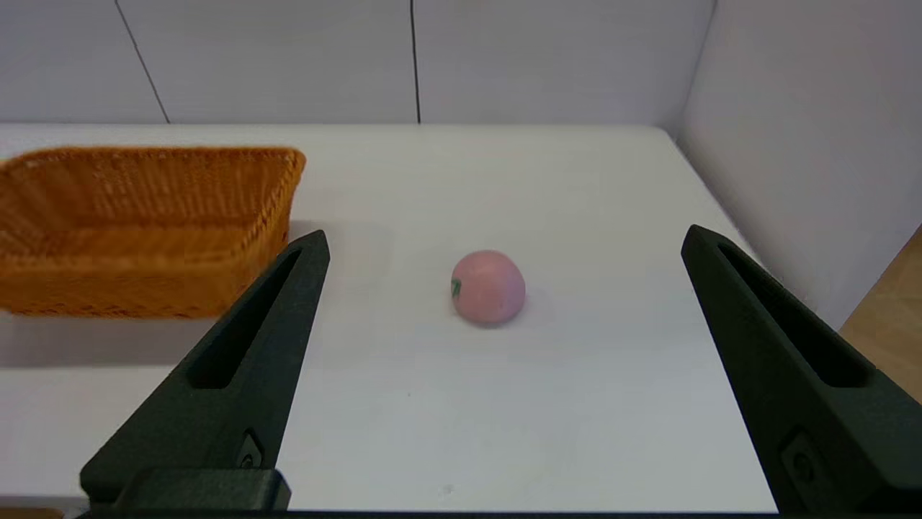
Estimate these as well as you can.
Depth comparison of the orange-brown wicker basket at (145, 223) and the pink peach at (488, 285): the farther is the orange-brown wicker basket.
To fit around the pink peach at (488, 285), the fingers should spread 5.8 centimeters.
